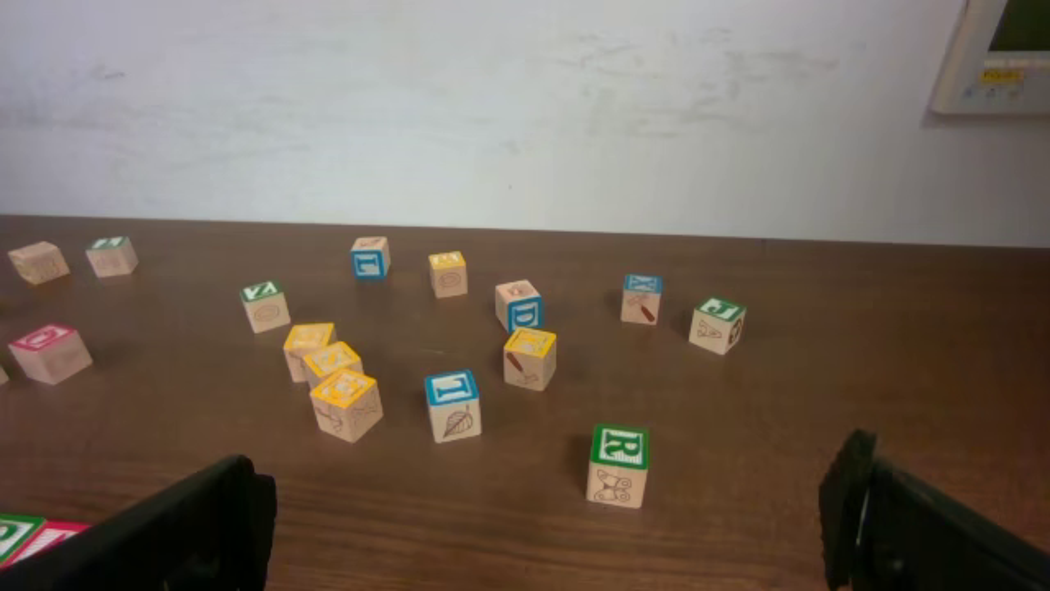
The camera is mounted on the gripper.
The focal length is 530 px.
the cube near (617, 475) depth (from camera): 28.1cm
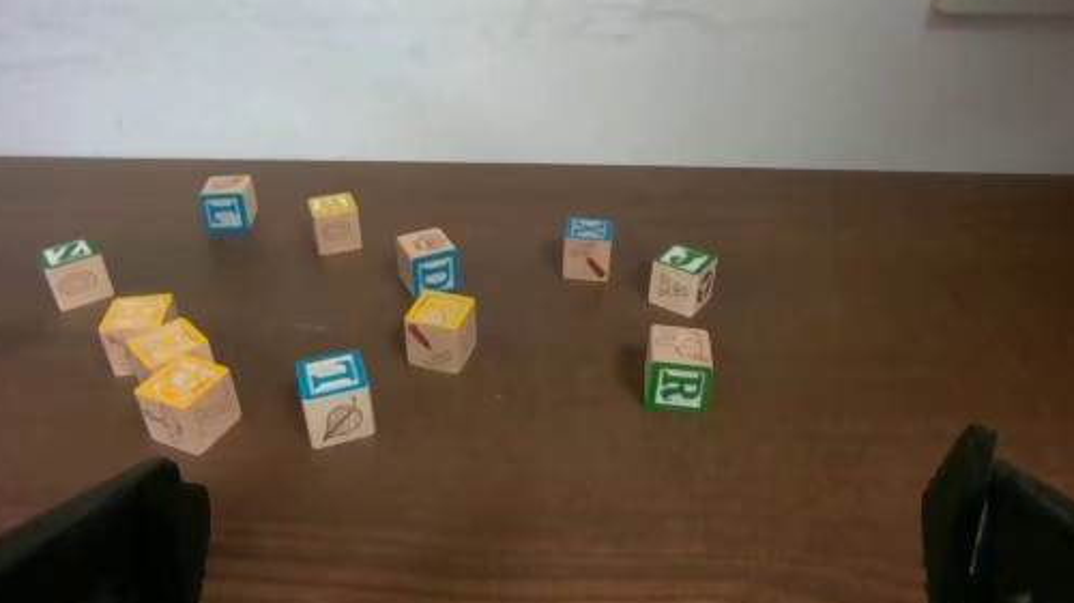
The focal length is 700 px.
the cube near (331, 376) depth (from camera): 32.4cm
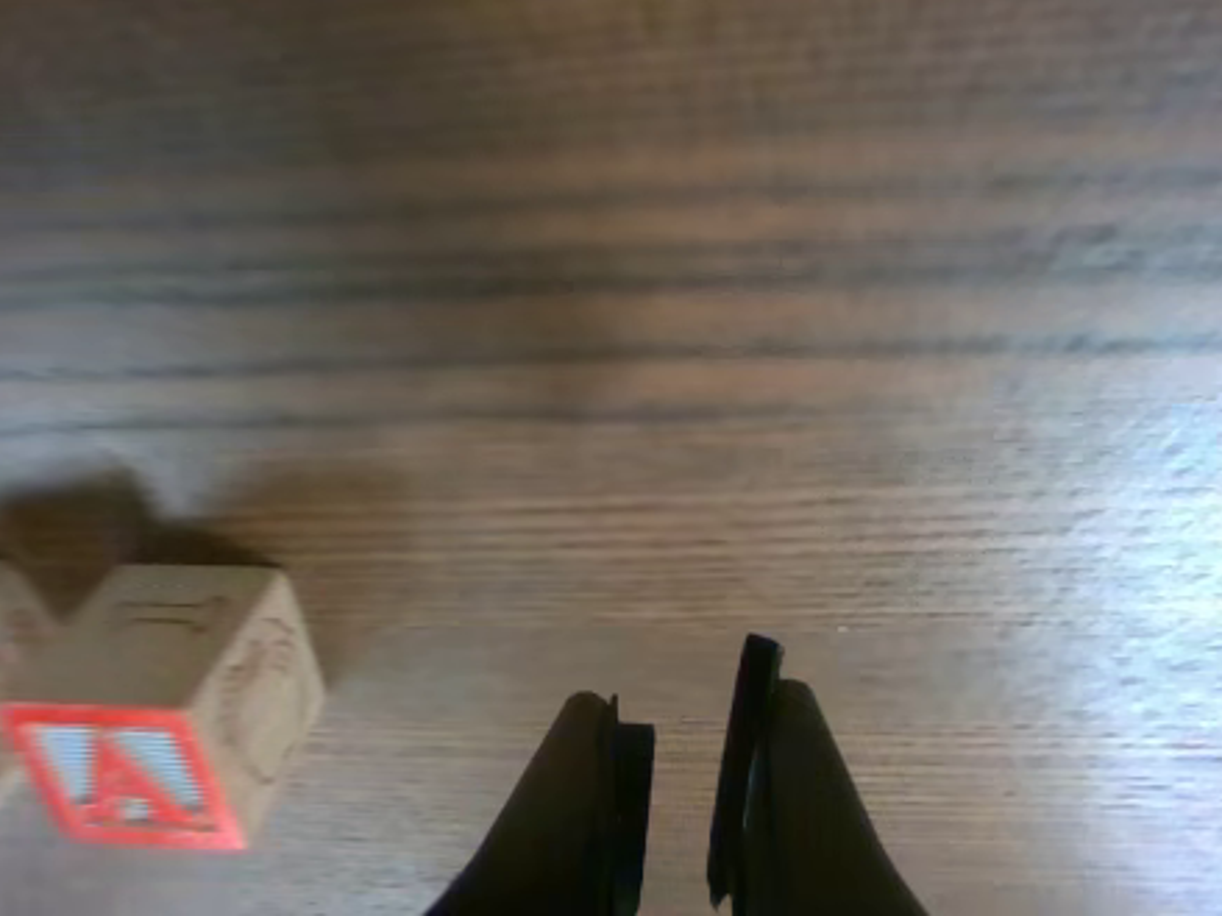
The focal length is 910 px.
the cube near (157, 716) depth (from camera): 12.2cm
